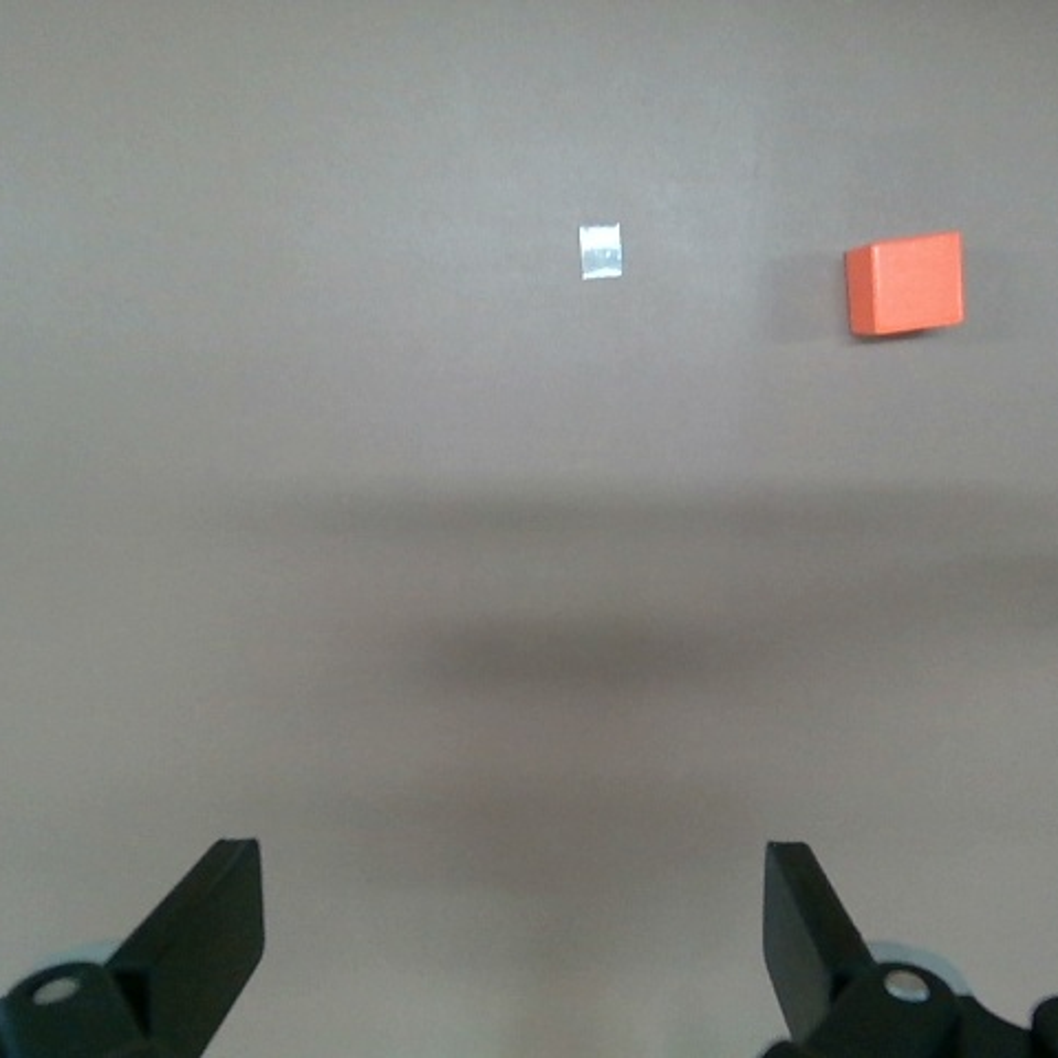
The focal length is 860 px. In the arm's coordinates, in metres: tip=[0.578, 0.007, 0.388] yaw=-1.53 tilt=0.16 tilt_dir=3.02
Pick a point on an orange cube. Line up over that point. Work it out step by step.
Orange cube: at (902, 281)
Where the gripper would land: (568, 484)
Error right in the image ~ 0.190 m
Error up in the image ~ 0.120 m
Image right, in the arm's axes = (cos(yaw), sin(yaw)) = (cos(-1.53), sin(-1.53)) = (0.041, -0.999)
Image up, in the arm's axes = (-sin(yaw), cos(yaw)) = (0.999, 0.041)
Move = error right * image right + error up * image up = 0.190 * (0.041, -0.999) + 0.120 * (0.999, 0.041) = (0.128, -0.185) m
New position = tip + move = (0.578, 0.007) + (0.128, -0.185) = (0.706, -0.178) m
Distance to move = sqrt(0.128**2 + (-0.185)**2) = 0.225 m
Lined up before moving (within 0.02 m)? 0.225 >= 0.02, so no
